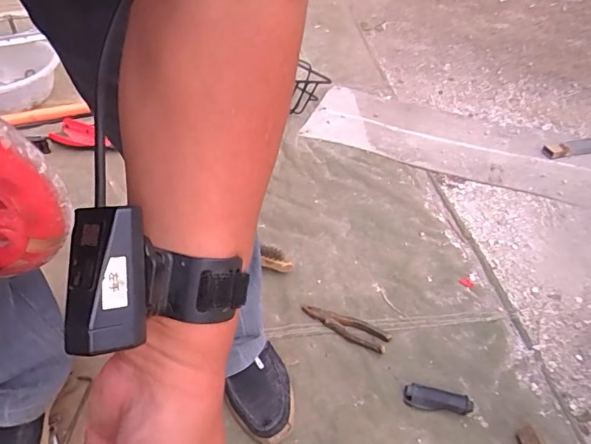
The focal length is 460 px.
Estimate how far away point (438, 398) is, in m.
0.705
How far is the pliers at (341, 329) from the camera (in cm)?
82.2
